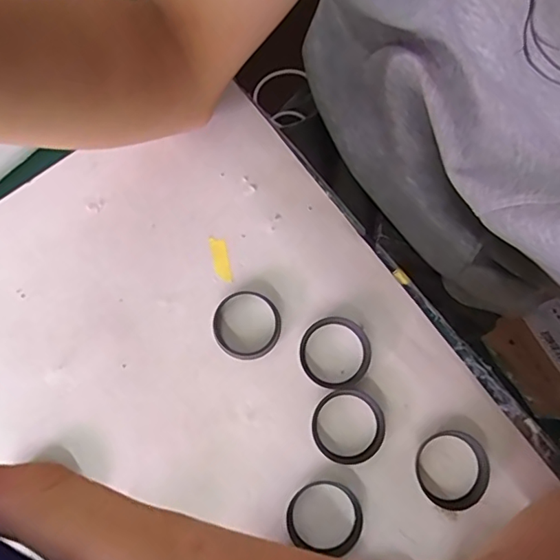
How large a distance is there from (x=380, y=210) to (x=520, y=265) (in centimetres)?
12.7

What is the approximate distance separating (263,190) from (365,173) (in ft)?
0.464

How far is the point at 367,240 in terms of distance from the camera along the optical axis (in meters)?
0.355

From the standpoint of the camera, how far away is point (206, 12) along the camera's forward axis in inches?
11.39

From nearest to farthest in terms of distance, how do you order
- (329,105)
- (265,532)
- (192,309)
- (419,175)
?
1. (265,532)
2. (192,309)
3. (419,175)
4. (329,105)

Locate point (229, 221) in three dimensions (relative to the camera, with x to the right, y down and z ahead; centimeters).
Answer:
(-3.4, -4.0, 35.6)

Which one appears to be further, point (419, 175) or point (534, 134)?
point (419, 175)

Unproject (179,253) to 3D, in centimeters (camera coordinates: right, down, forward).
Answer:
(-6.7, -1.8, 35.3)

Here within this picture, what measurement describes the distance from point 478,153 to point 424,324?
142mm

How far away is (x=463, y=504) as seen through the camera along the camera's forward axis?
315 mm

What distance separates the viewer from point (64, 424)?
12.92 inches

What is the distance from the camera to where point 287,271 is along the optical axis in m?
0.348

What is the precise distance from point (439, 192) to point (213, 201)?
0.197 m

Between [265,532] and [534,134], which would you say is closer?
[265,532]

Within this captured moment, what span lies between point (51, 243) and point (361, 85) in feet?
0.998

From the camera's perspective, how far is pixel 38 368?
0.336m

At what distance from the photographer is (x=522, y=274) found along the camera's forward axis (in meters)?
0.445

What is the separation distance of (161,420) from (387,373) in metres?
0.146

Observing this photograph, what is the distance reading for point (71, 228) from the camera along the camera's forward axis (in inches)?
13.97

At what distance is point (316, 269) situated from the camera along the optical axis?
347mm

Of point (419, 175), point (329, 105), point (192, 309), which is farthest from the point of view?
point (329, 105)

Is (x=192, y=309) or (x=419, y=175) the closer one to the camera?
(x=192, y=309)

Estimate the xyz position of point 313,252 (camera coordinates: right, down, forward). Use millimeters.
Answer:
(22, -18, 350)
